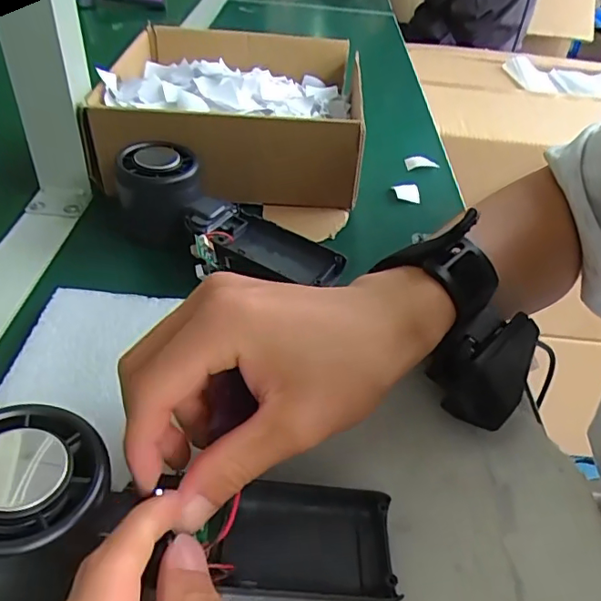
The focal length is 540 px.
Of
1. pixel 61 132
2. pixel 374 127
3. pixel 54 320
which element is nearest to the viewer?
pixel 54 320

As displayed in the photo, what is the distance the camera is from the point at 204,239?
32.9 centimetres

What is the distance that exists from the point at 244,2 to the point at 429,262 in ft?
3.000

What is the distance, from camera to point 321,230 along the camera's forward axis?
0.410 metres

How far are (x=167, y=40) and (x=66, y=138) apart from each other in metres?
0.215

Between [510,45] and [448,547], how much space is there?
4.448ft

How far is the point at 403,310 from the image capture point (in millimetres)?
233

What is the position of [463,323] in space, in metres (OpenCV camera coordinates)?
(0.078, 0.011, 0.261)

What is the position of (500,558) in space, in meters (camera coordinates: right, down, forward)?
(0.081, 0.105, 0.220)

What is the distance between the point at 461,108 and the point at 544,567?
0.703 metres

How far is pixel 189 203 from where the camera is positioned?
0.358 metres

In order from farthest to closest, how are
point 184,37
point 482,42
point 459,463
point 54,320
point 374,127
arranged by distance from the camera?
1. point 482,42
2. point 374,127
3. point 184,37
4. point 54,320
5. point 459,463

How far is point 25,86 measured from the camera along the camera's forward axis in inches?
14.30

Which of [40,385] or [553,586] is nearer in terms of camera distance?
[553,586]

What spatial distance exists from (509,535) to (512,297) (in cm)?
14.5

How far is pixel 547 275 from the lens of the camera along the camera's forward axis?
32.7cm

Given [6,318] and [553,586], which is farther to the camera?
[6,318]

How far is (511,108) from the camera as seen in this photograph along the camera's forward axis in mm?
821

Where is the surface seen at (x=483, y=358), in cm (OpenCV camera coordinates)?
(8.7, 2.8, 25.8)

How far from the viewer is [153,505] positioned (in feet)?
0.585

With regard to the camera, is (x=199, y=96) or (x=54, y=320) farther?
(x=199, y=96)

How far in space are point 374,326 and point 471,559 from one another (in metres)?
0.103

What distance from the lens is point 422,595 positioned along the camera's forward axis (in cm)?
21.0
